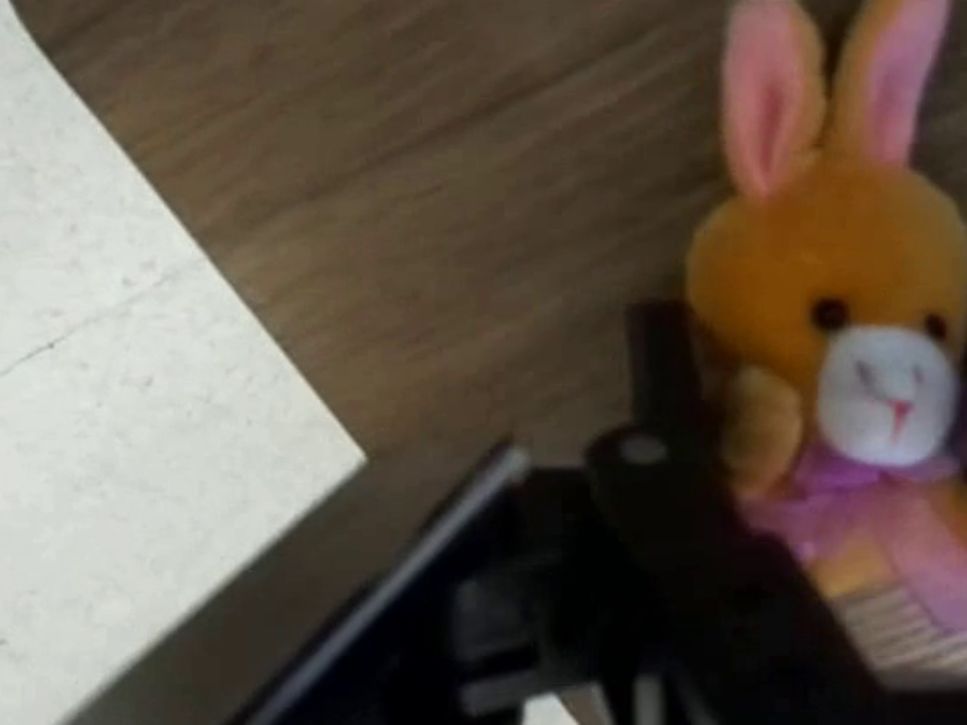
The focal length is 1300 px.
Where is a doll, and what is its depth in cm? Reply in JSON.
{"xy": [827, 276], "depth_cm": 15.7}
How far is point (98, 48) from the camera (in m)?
0.183
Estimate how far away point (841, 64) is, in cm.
16.6
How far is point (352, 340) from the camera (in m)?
0.200
